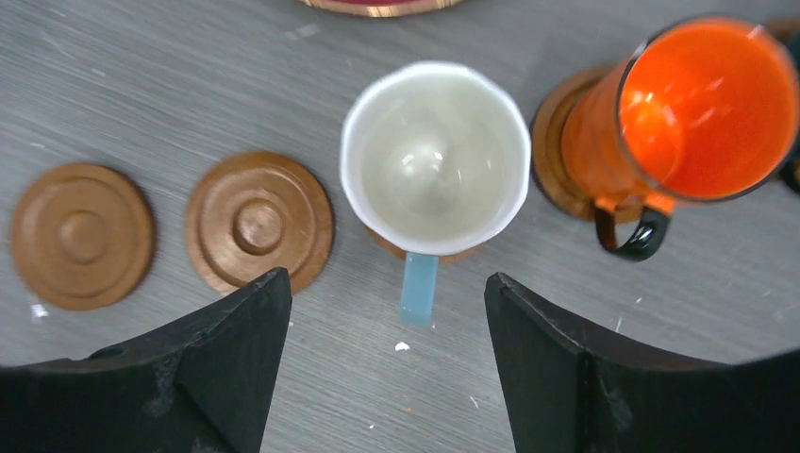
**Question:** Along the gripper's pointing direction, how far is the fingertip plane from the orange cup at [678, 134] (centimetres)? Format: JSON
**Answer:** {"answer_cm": 13.8}

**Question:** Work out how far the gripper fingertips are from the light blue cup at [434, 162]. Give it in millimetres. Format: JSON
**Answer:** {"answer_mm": 69}

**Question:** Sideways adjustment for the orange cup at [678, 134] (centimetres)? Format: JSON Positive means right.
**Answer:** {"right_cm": 19.1}

